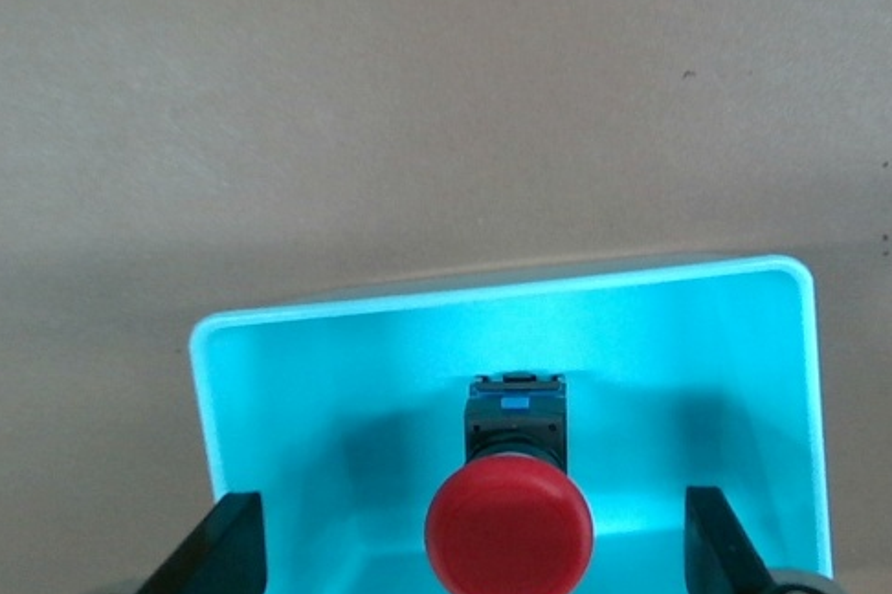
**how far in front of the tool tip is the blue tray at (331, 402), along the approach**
6.3 centimeters.

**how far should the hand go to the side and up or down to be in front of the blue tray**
5.1 centimeters left, 0.4 centimeters up.

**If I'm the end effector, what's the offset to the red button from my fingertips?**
0.7 centimeters right, 0.2 centimeters down, 0.8 centimeters back.

